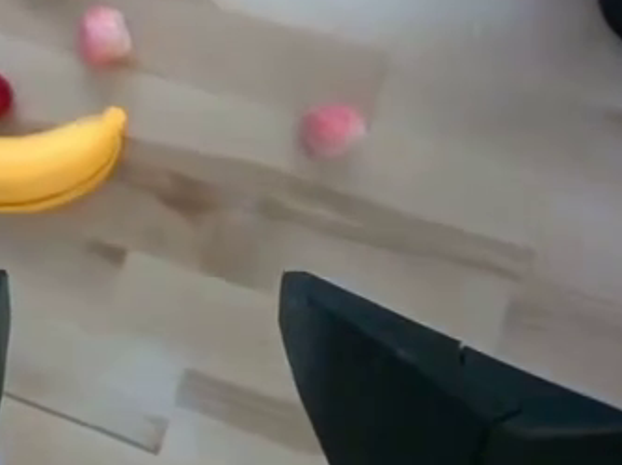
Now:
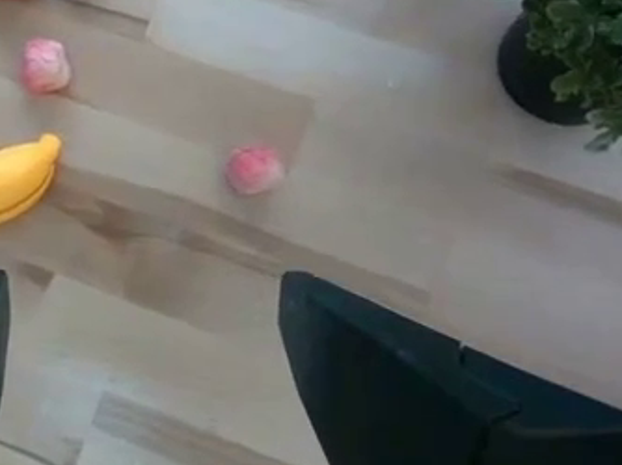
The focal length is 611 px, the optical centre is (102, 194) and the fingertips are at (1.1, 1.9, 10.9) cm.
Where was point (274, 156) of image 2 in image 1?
[352, 115]
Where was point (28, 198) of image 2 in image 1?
[96, 174]
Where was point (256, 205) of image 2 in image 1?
[335, 167]
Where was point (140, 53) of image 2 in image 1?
[202, 15]
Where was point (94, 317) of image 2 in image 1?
[171, 292]
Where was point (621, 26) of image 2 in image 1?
out of view
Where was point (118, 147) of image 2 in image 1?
[185, 116]
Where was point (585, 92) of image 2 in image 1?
out of view
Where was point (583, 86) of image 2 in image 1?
out of view
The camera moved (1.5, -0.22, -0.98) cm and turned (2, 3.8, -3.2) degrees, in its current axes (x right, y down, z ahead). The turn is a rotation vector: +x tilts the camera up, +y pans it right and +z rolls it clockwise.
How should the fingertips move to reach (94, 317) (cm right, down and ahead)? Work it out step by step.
Same point in image 1: (171, 292)
Lens distortion: small
Corrected for the turn = (171, 292) rotated by (-2, -3.8, 3.2) degrees = (124, 316)
Parallax in x = 124 - 94 = 30 px
Pixels from centre = 124 - 102 = 22 px
Depth = (focal length · move right - pixels from centre · move ahead) / parallax = (611 · 1.5 - 22 · (-0.98)) / 30 = (916.5 - (-21.56)) / 30 = 938.06 / 30 = 31.3 cm
Right of the camera = (x - centre x) · depth / focal length = (94 - 102) · 31.3 / 611 = -0.4 cm
Down from the camera = (y - centre y) · depth / focal length = (317 - 194) · 31.3 / 611 = 6.3 cm
From the fingertips = (right, down, depth) - fingertips = (-0.4, 6.3, 31.3) - (1.1, 1.9, 10.9) = (-1.5, 4.4, 20.4) cm
Would the fingertips close on that exact spot? no
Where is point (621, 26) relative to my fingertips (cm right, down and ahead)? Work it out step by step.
Same point in image 1: out of view, so can't triangulate
Depth ≈ 17.0 cm
Right of the camera ≈ 14.6 cm
Down from the camera ≈ -4.7 cm
From the fingertips = (right, down, depth) - fingertips = (14.6, -4.7, 17.0) - (1.1, 1.9, 10.9) = (13.5, -6.6, 6.1) cm
Would the fingertips close on that exact spot? no
